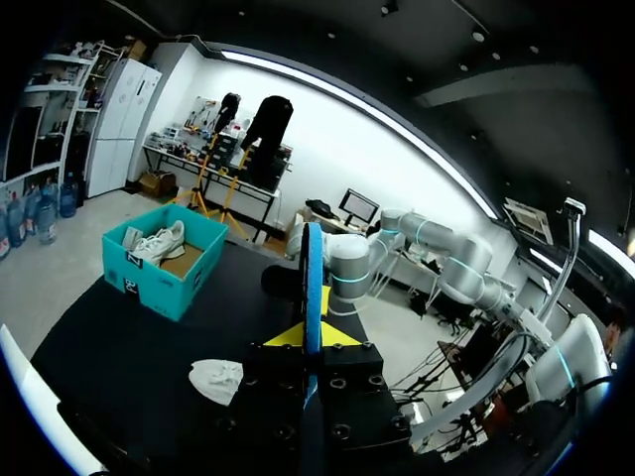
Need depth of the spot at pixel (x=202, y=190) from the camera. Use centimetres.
Approx. 307.8cm
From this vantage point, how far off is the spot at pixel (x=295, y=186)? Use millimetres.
Approx. 3183mm
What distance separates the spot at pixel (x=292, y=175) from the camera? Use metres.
Approx. 3.101m
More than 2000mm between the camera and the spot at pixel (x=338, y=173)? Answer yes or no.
Yes
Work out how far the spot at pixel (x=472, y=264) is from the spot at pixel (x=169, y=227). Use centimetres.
Approx. 107.0cm
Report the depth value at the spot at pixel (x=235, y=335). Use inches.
Approx. 20.7in
